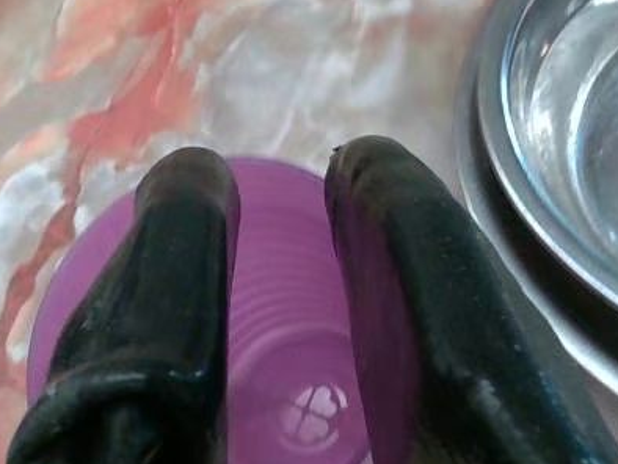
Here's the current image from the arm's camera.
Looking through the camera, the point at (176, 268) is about 6.6 cm away.
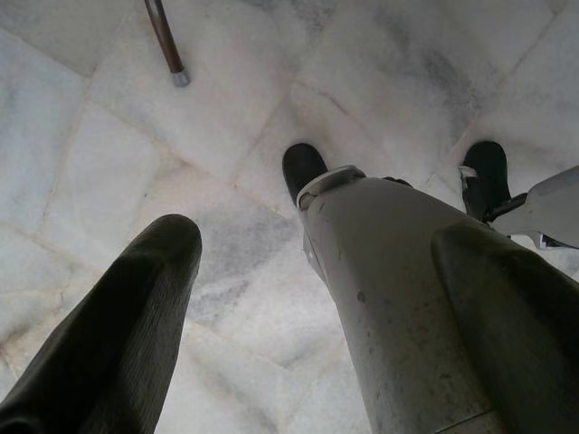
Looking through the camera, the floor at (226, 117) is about 57.0 cm away.
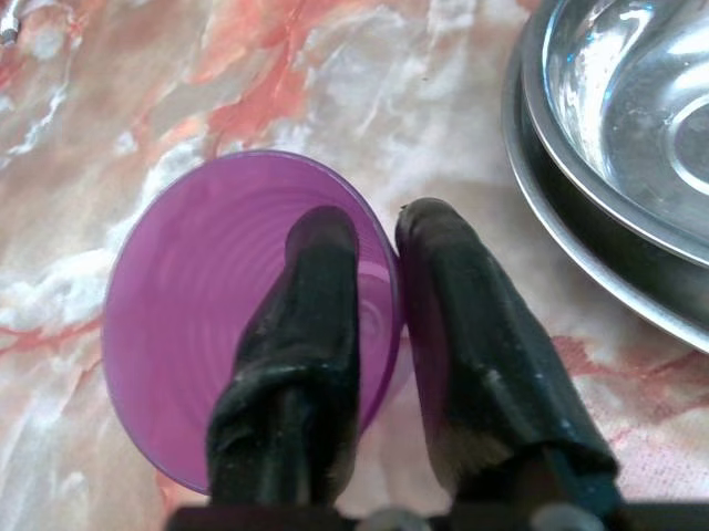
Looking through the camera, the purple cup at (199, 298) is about 14.6 cm away.
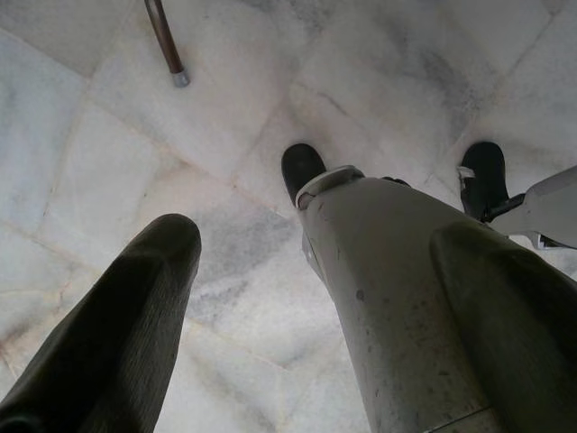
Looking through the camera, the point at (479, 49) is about 56.4 cm away.
